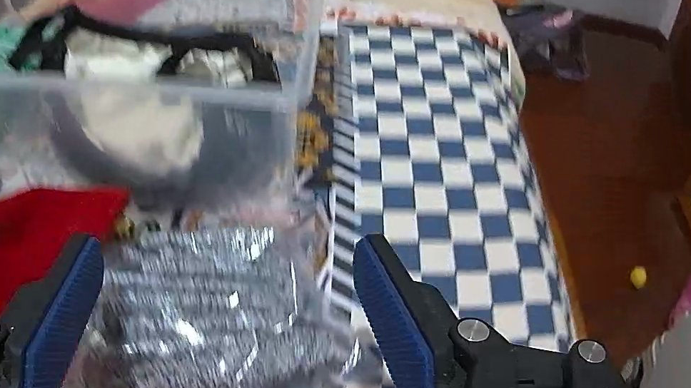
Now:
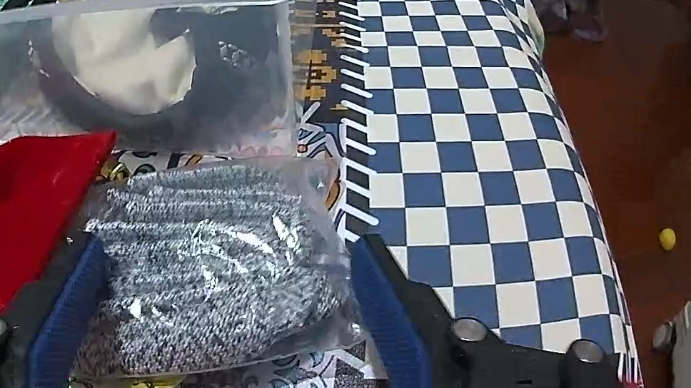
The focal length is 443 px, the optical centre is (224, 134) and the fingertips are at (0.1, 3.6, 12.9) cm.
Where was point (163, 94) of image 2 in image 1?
[171, 157]
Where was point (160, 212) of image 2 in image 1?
[171, 270]
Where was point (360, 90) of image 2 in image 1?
[350, 156]
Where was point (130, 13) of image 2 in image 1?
[140, 76]
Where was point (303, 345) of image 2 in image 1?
out of view
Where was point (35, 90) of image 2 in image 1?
[41, 133]
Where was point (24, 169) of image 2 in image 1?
[38, 218]
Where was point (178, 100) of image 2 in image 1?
[185, 165]
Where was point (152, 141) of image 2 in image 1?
[155, 195]
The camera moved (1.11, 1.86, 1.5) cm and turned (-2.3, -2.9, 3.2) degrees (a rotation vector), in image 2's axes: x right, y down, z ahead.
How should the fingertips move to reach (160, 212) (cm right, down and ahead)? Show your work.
Same point in image 1: (171, 270)
Lens distortion: too large to triangulate
Depth by eye ≈ 12.7 cm
Right of the camera = (x - centre x) * depth / focal length = (160 - 224) * 12.7 / 443 = -1.8 cm
Down from the camera = (y - centre y) * depth / focal length = (212 - 134) * 12.7 / 443 = 2.2 cm
Offset = (right, down, depth) - fingertips = (-1.8, 2.2, 12.7) - (0.1, 3.6, 12.9) = (-1.9, -1.4, -0.2) cm
Would the fingertips close on that exact spot? maybe
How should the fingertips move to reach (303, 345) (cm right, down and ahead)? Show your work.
Same point in image 1: out of view, so can't triangulate
Depth by eye ≈ 11.3 cm
Right of the camera ≈ 2.2 cm
Down from the camera ≈ 5.9 cm
Offset = (right, down, depth) - fingertips = (2.2, 5.9, 11.3) - (0.1, 3.6, 12.9) = (2.1, 2.3, -1.6) cm
Would the fingertips close on that exact spot? maybe
